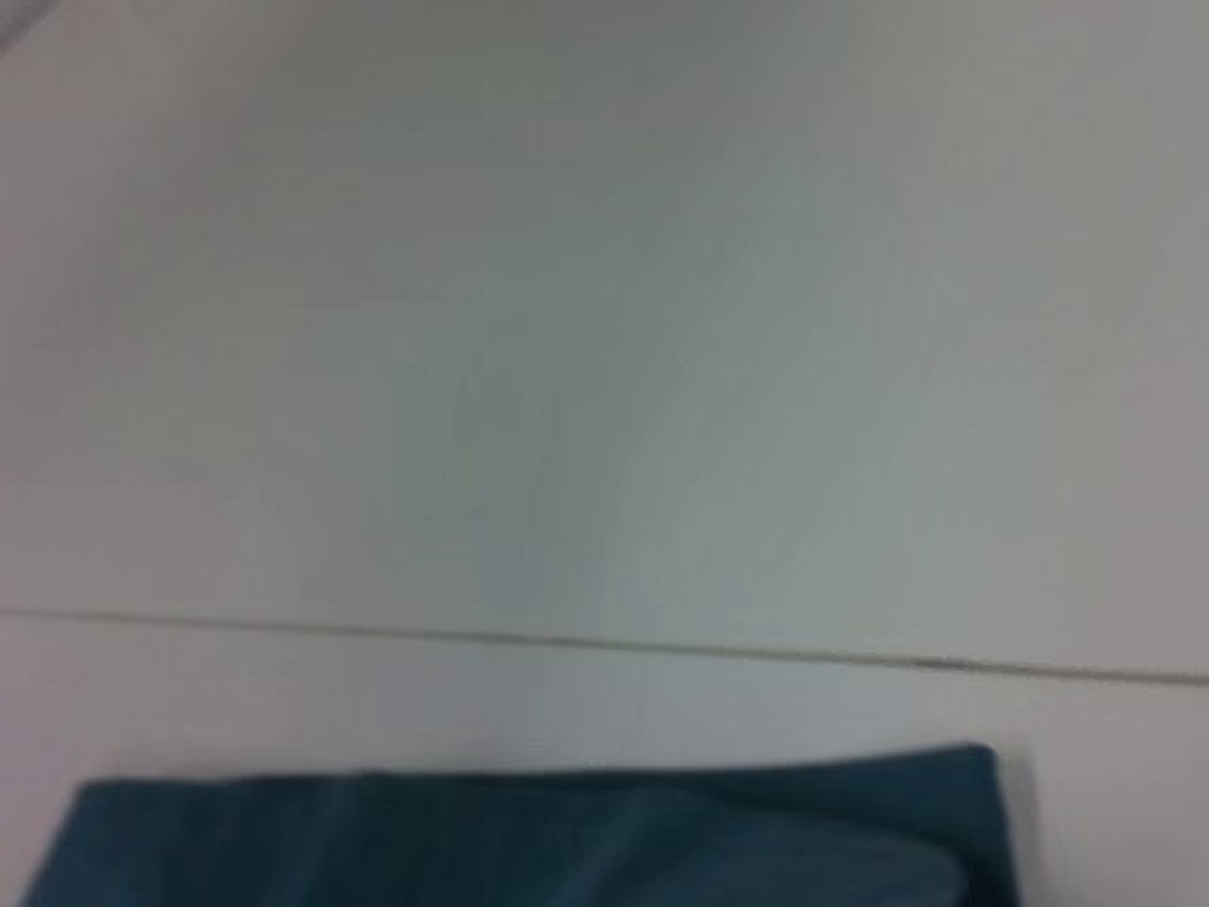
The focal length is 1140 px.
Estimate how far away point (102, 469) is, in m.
0.47
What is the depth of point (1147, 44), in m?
0.49
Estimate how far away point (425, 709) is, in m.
0.35
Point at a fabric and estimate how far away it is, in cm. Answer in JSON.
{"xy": [834, 836], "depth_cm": 28.3}
